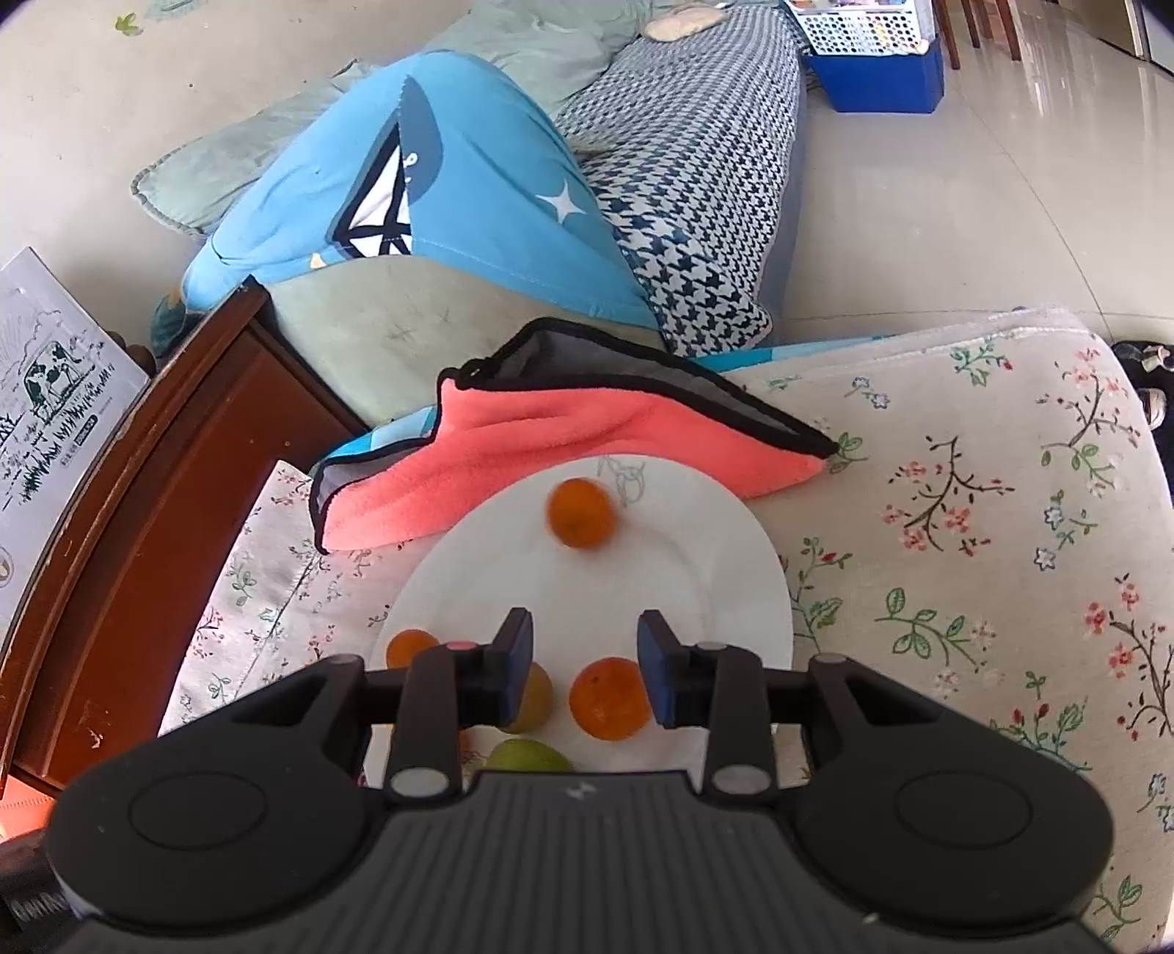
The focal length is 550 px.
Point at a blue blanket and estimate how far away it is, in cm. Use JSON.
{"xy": [455, 177], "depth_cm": 26.3}
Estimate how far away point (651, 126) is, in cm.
50.9
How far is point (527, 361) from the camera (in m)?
0.32
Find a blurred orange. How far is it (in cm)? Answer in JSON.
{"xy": [580, 512], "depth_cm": 24.7}
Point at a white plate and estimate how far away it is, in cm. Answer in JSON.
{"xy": [660, 558], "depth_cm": 22.8}
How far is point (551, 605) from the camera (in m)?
0.24
